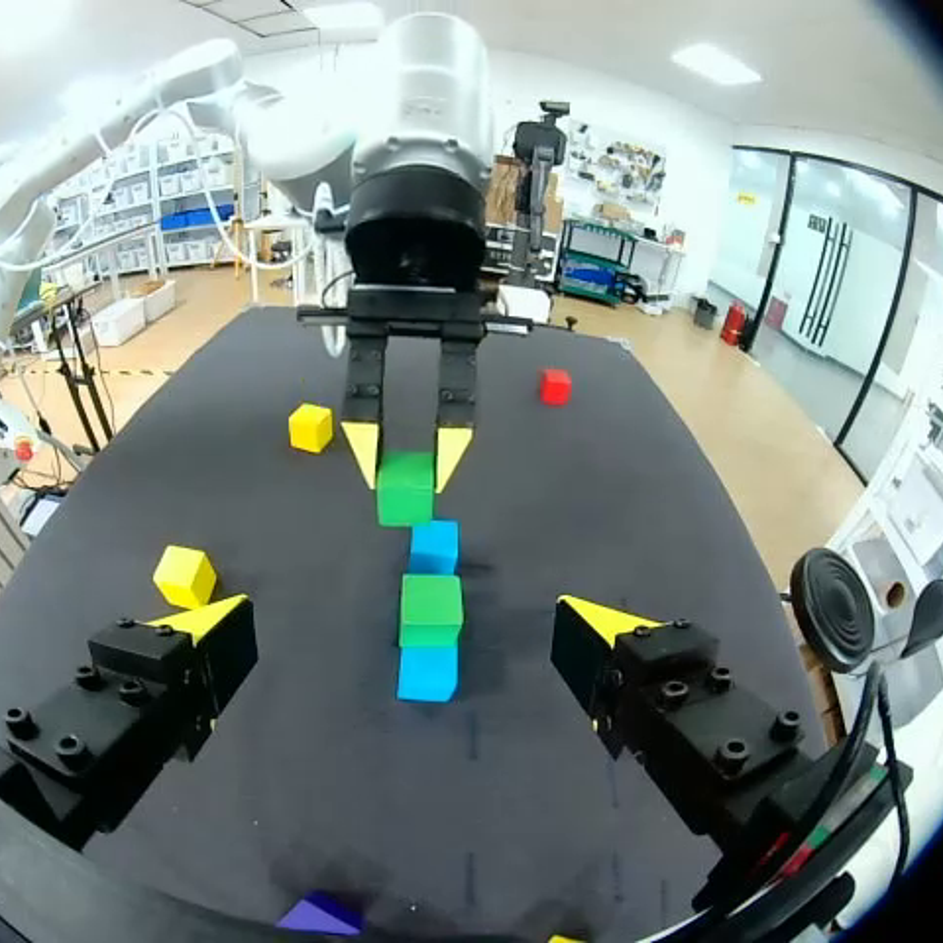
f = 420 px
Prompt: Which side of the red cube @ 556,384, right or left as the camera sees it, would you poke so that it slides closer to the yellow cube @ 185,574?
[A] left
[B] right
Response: [B]

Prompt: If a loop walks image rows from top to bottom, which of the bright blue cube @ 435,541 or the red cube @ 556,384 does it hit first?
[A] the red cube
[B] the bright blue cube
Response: [A]

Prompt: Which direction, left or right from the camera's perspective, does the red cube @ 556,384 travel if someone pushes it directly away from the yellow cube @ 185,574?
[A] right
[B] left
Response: [A]

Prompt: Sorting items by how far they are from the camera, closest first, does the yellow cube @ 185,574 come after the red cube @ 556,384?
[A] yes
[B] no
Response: [B]

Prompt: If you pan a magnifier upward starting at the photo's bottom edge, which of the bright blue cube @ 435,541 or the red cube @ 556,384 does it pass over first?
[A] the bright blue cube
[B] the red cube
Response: [A]

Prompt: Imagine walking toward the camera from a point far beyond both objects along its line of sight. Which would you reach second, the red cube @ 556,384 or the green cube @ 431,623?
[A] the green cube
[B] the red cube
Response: [A]

